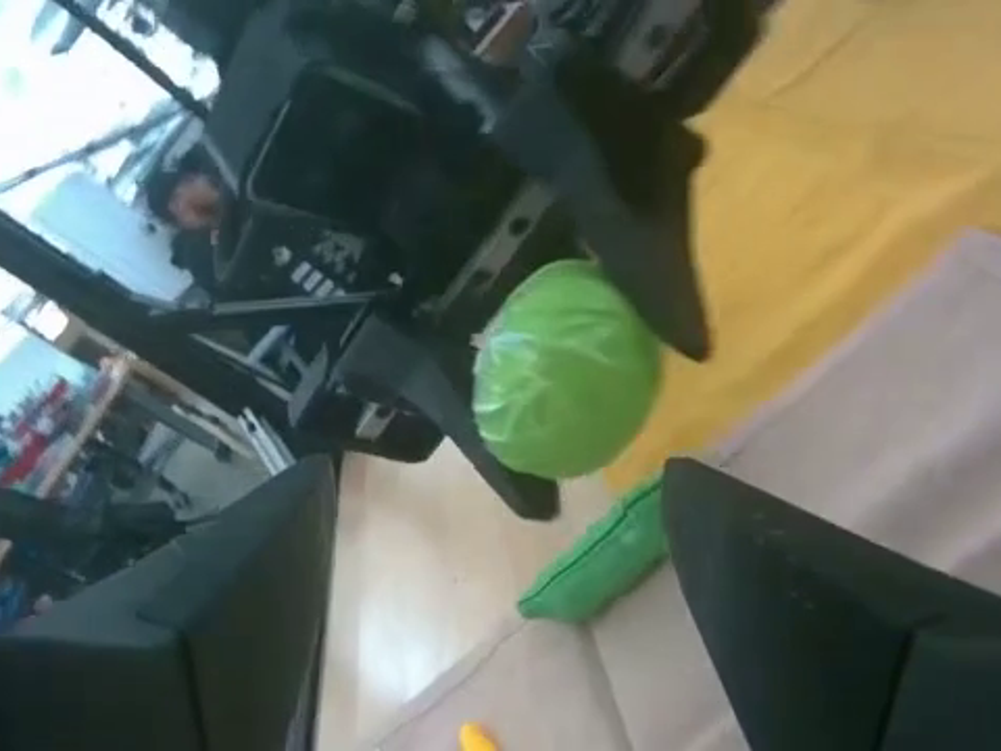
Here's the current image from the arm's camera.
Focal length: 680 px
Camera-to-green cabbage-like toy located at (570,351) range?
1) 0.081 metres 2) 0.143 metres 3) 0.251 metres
2

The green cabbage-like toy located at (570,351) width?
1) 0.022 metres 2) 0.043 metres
2

